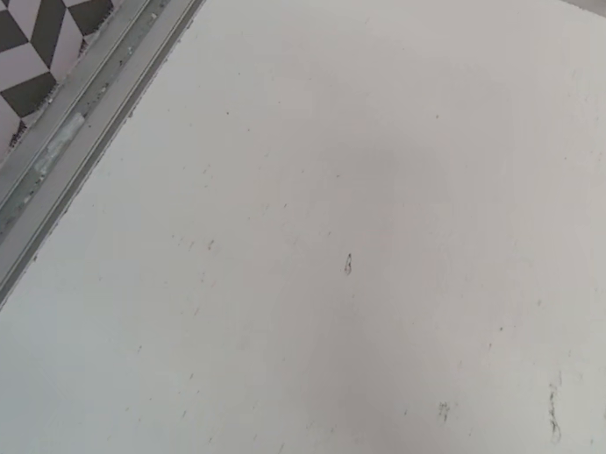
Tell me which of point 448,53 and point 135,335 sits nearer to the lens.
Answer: point 135,335
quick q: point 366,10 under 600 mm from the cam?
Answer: Yes.
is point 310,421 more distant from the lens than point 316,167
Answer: No.
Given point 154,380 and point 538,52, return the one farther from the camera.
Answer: point 538,52
